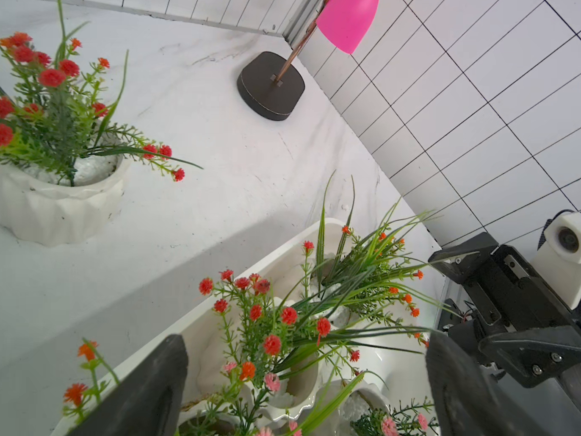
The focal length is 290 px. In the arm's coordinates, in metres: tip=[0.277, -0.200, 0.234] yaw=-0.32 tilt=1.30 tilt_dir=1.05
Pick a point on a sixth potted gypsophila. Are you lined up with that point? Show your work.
Sixth potted gypsophila: at (45, 129)
Spot straight below the gripper: (140, 422)
Gap right in the image ≈ -0.124 m
Gap up in the image ≈ 0.106 m
Image right, in the arm's axes = (cos(yaw), sin(yaw)) = (cos(-0.32), sin(-0.32)) = (0.949, -0.315)
Image up, in the arm's axes = (-sin(yaw), cos(yaw)) = (0.315, 0.949)
Move = gap right · image right + gap up · image up = -0.124 · (0.949, -0.315) + 0.106 · (0.315, 0.949) = (-0.084, 0.140) m
Goal = tip + move = (0.277, -0.200) + (-0.084, 0.140) = (0.193, -0.060) m
Distance to move = √((-0.084)² + 0.140²) = 0.163 m
Lined up (within 0.02 m)? 0.163 ≥ 0.02, so no
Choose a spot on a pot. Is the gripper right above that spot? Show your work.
Pot: at (51, 214)
Spot straight below the gripper: (140, 422)
Gap right in the image ≈ -0.114 m
Gap up in the image ≈ 0.103 m
Image right, in the arm's axes = (cos(yaw), sin(yaw)) = (cos(-0.32), sin(-0.32)) = (0.949, -0.315)
Image up, in the arm's axes = (-sin(yaw), cos(yaw)) = (0.315, 0.949)
Move = gap right · image right + gap up · image up = -0.114 · (0.949, -0.315) + 0.103 · (0.315, 0.949) = (-0.076, 0.134) m
Goal = tip + move = (0.277, -0.200) + (-0.076, 0.134) = (0.201, -0.066) m
Distance to move = √((-0.076)² + 0.134²) = 0.154 m
Lined up (within 0.02 m)? 0.154 ≥ 0.02, so no
